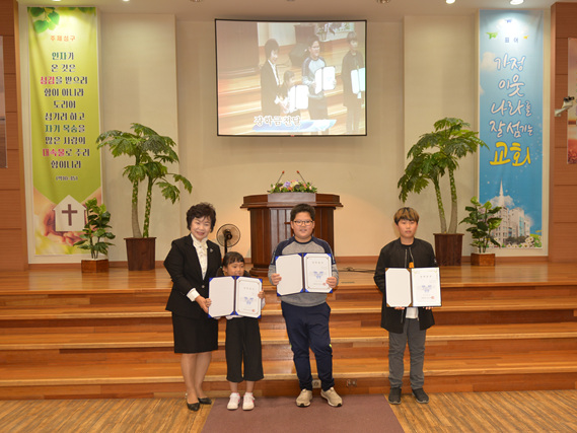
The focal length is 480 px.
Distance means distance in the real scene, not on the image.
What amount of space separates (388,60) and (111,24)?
4.60m

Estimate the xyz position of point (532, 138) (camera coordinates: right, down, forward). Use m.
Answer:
(3.93, -1.26, 7.63)

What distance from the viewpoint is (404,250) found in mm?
3453

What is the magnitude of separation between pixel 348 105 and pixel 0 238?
5.79m

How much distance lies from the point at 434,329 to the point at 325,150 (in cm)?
448

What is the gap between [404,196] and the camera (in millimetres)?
7361

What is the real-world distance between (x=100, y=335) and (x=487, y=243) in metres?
5.65

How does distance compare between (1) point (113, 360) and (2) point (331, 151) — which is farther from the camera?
(2) point (331, 151)

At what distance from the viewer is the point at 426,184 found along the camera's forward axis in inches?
279

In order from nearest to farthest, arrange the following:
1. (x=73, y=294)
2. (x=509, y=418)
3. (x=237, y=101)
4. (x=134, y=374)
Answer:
(x=509, y=418), (x=134, y=374), (x=73, y=294), (x=237, y=101)

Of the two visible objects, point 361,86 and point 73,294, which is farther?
point 361,86

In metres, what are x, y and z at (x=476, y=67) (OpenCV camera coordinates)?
(3.04, -2.42, 7.73)

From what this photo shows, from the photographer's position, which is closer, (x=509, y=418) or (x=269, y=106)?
(x=509, y=418)

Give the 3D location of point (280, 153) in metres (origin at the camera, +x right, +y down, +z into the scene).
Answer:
(-0.14, -1.07, 8.19)

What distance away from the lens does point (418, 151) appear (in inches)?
273

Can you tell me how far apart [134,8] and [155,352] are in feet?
18.9

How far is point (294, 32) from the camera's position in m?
7.79

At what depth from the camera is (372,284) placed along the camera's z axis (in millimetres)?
5011

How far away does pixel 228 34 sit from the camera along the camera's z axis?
775 cm

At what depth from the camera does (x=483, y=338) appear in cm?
414

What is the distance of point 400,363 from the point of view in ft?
11.4

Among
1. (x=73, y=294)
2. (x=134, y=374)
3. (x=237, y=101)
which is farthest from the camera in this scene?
(x=237, y=101)

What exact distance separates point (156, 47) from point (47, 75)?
1.73m
